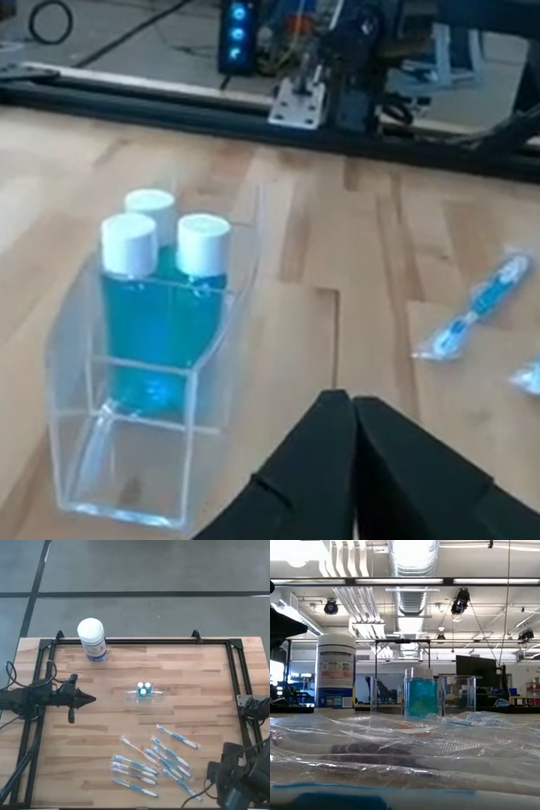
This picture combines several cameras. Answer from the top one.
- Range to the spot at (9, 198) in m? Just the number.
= 0.47
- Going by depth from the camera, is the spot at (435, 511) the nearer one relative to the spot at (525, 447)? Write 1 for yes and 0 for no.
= 1
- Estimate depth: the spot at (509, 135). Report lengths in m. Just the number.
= 0.64
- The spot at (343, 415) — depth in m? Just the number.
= 0.10
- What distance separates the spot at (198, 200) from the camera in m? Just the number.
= 0.51
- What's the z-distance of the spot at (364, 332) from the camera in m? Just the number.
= 0.38
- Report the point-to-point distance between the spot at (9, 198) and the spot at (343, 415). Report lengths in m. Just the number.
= 0.43
